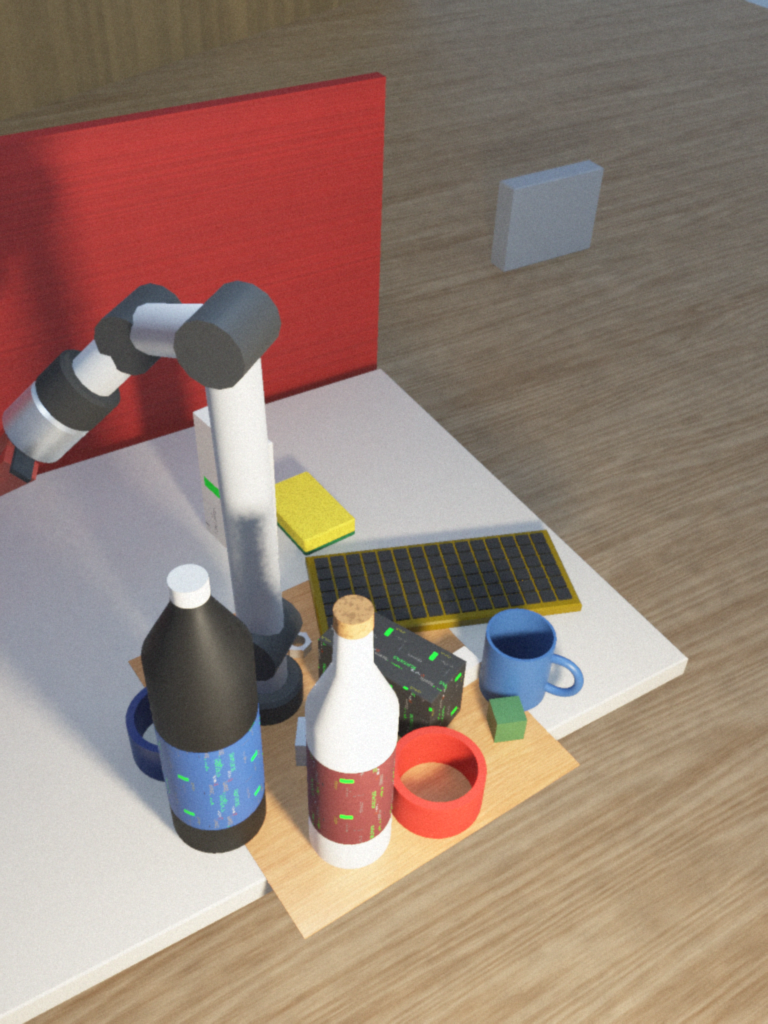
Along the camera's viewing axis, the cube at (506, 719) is 39.5 inches out.
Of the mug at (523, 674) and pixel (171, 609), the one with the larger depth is the mug at (523, 674).
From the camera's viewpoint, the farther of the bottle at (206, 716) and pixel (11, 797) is pixel (11, 797).
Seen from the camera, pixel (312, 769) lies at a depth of 33.0 inches.
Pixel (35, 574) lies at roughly 46.4 inches from the camera.
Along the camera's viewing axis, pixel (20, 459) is 36.9 inches out.
